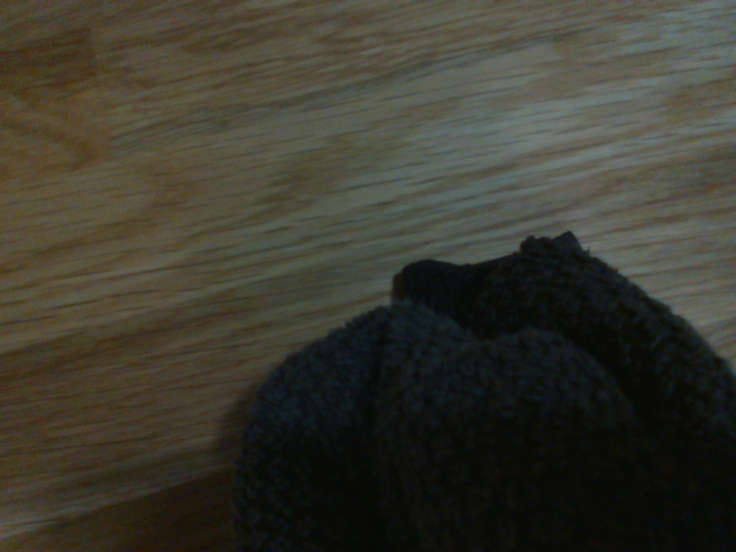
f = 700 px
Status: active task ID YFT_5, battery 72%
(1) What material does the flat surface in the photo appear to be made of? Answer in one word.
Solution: Wood
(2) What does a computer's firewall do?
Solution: A firewall monitors network traffic and blocks connections that aren't allowed.
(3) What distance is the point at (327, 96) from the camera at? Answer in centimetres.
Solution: 22.4
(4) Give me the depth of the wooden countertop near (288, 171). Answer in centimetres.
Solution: 21.8
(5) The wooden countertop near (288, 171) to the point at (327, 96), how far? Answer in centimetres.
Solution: 2.8
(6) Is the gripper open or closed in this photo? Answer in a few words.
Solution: Can't tell, no gripper clearly visible
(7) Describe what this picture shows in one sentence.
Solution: A dark, fuzzy, folded piece of fabric lies on a light brown wood-grain surface in dim light.
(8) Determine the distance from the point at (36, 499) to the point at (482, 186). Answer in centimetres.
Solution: 15.7
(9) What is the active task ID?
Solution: The active task ID is YFT_5.
